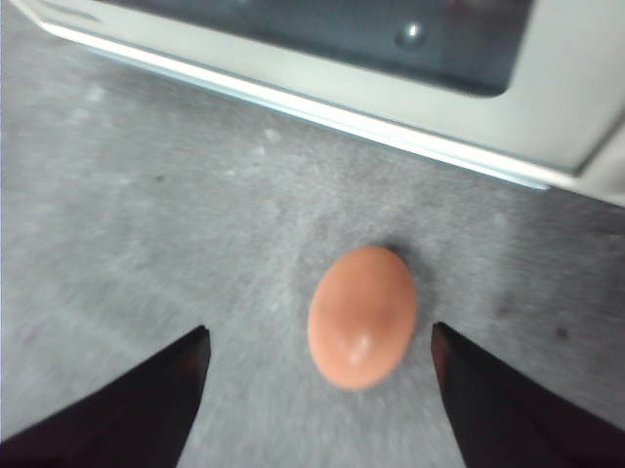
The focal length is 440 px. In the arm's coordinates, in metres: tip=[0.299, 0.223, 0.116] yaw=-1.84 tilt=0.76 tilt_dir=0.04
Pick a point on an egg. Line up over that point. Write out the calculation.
Egg: pixel (361, 316)
Where the gripper would land: (357, 353)
Error right in the picture ~ 0.003 m
Error up in the picture ~ 0.013 m
Picture right, in the arm's axes = (cos(yaw), sin(yaw)) = (cos(-1.84), sin(-1.84)) = (-0.266, -0.964)
Picture up, in the arm's axes = (-sin(yaw), cos(yaw)) = (0.964, -0.266)
Move = error right * picture right + error up * picture up = 0.003 * (-0.266, -0.964) + 0.013 * (0.964, -0.266) = (0.012, -0.006) m
New position = tip + move = (0.299, 0.223) + (0.012, -0.006) = (0.311, 0.217) m
Length of the move = sqrt(0.012**2 + (-0.006)**2) = 0.013 m
Lined up already (within 0.02 m)? 0.013 < 0.02, so yes
